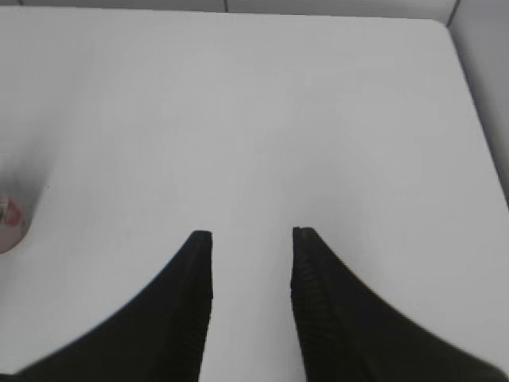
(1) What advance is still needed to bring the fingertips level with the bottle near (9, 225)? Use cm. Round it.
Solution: 28
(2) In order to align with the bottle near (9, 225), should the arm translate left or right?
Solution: left
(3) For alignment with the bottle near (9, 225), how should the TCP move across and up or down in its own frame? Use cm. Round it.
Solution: left 26, then down 16
